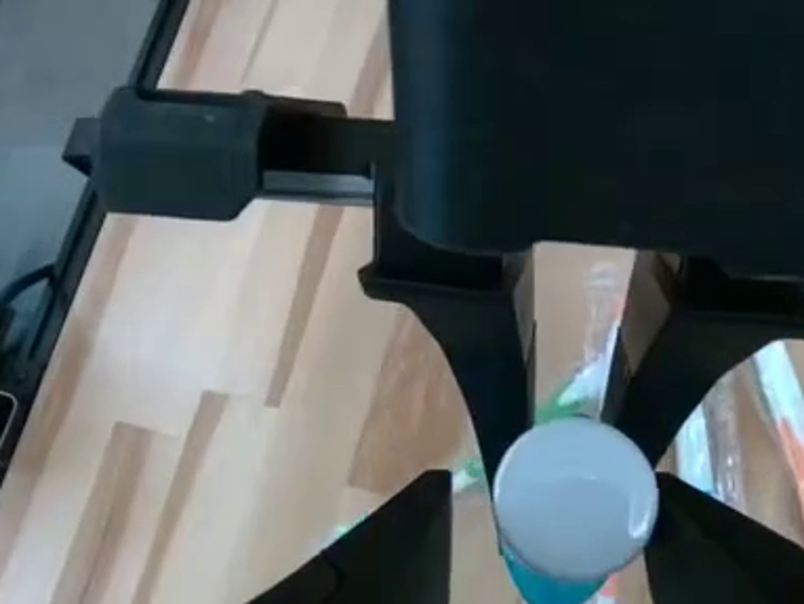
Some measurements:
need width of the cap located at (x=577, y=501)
Around 0.022 metres, I'd say.
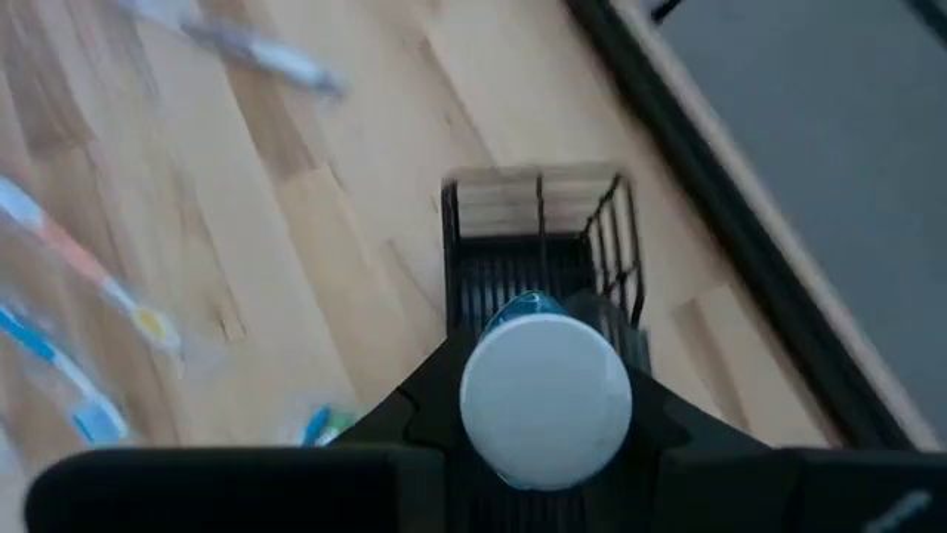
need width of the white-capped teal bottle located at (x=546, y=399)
Around 0.024 metres, I'd say.
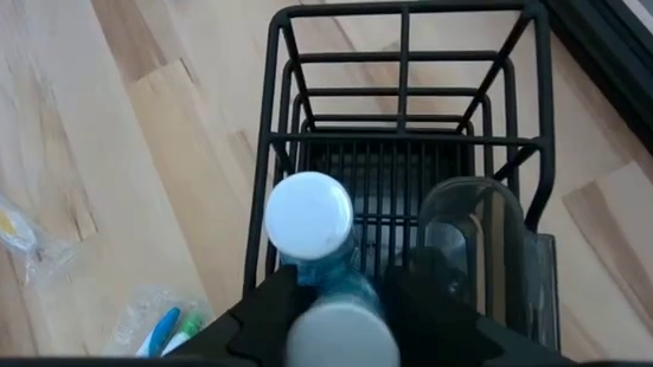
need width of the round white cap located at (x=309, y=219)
Around 0.021 metres, I'd say.
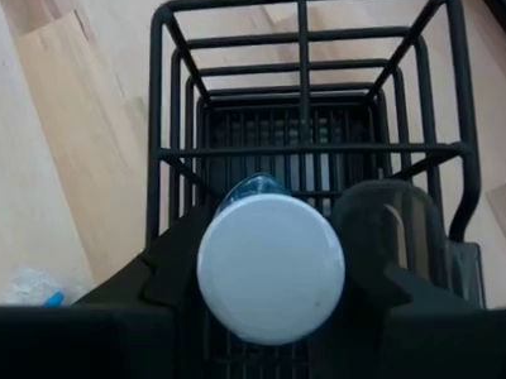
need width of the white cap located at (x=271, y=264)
Around 0.023 metres, I'd say.
